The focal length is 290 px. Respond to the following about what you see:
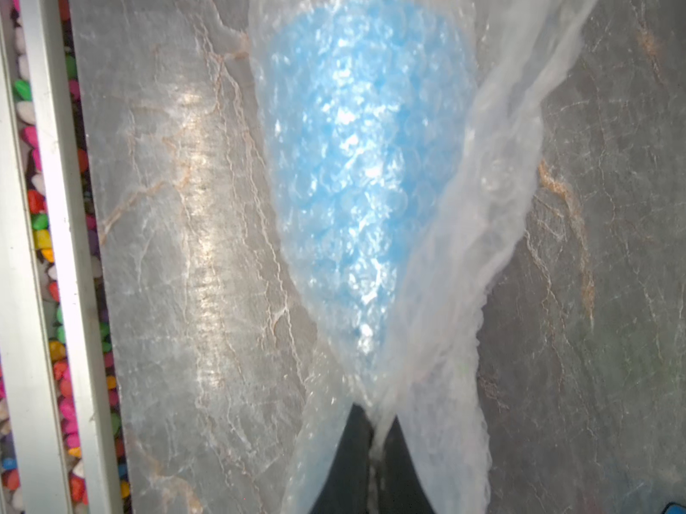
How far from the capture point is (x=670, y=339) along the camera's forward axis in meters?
0.199

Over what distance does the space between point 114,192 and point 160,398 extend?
0.106 meters

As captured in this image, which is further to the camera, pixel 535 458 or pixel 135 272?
pixel 535 458

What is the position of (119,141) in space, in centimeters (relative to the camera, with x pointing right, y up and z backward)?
(-11.3, 5.6, -15.7)

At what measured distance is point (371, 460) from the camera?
0.073 metres

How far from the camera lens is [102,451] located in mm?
172

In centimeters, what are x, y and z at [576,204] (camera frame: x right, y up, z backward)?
(15.8, 3.3, -18.2)

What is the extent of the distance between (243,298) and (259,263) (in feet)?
0.068

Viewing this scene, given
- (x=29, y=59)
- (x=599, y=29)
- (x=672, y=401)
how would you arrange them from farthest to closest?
1. (x=672, y=401)
2. (x=599, y=29)
3. (x=29, y=59)

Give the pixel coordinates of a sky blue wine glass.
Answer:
[355, 147]

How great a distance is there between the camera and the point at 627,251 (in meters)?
0.188

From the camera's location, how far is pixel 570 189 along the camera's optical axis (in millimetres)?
180

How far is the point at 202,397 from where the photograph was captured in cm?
17.3

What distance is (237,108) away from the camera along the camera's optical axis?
159 millimetres

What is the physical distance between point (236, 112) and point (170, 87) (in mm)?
34

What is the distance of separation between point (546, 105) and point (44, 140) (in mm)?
282

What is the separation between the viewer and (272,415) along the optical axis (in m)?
0.177

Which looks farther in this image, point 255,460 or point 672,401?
point 672,401
